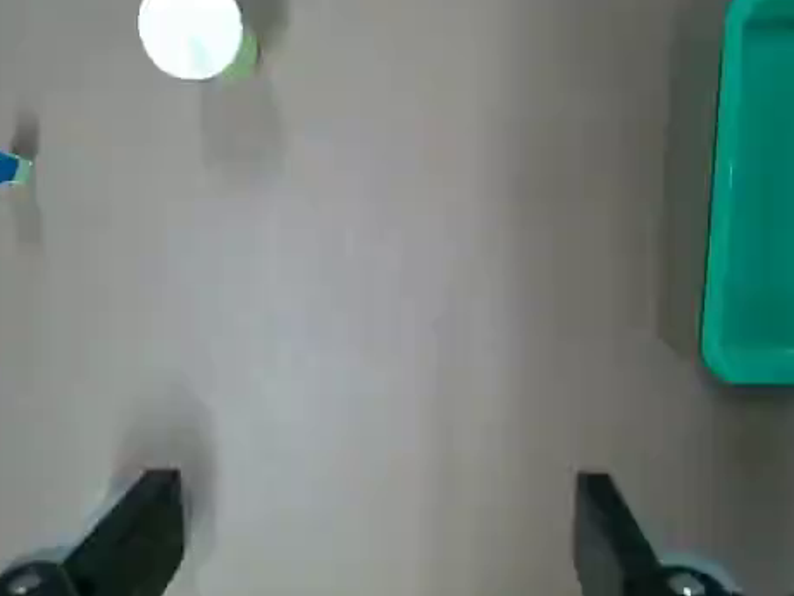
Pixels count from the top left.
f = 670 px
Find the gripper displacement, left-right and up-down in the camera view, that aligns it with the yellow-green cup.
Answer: left 16.1 cm, up 18.2 cm
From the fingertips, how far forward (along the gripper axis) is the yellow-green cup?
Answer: ~34.9 cm
